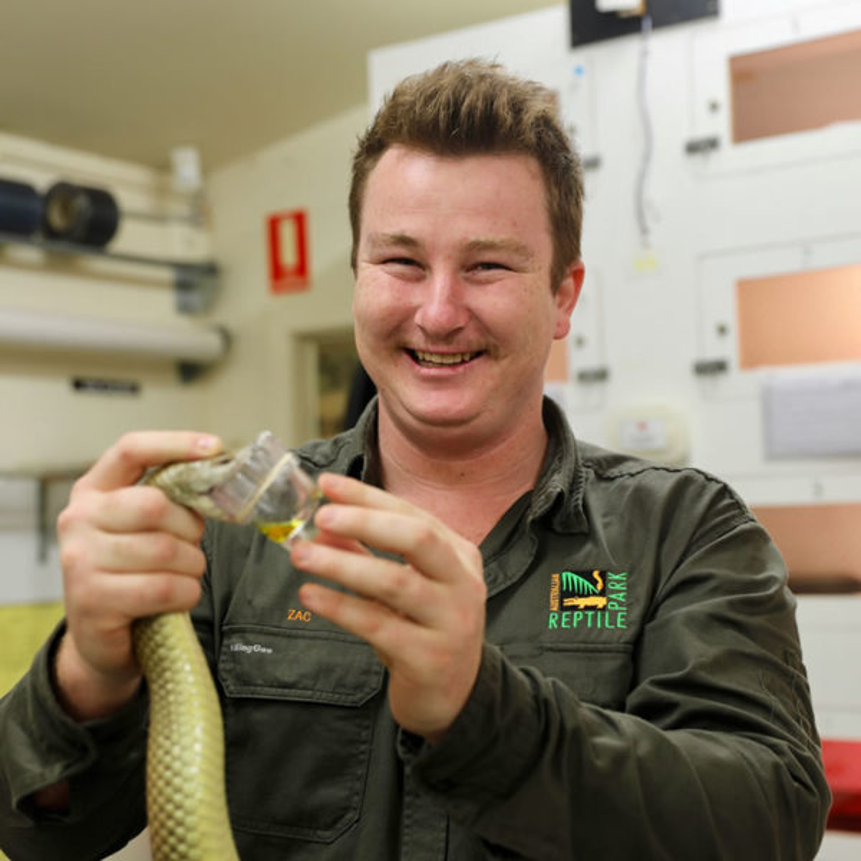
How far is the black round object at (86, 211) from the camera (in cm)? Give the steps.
Opposite edges: (42, 215), (120, 215)
True size ≈ 32.0 cm
Size in pixels = 120 − 42 = 78 px
Focal length ≈ 1070 px
Distance = focal length × true size ÷ size in pixels = 1070 × 32.0 ÷ 78 = 439.0 cm
